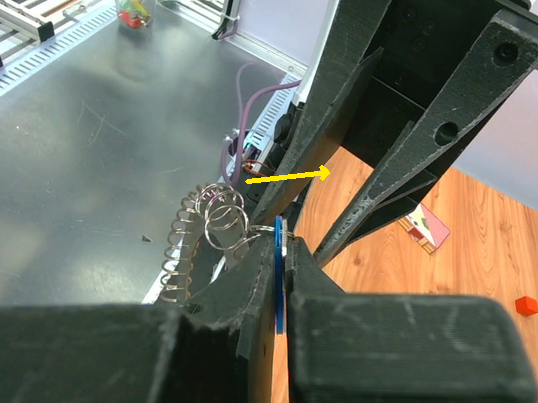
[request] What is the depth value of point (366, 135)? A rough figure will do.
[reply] Around 18 cm
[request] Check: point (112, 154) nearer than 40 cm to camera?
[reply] No
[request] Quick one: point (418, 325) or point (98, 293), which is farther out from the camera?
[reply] Point (98, 293)
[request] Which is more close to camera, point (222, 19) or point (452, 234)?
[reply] Point (452, 234)
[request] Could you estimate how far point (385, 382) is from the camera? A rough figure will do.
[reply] Around 3 cm
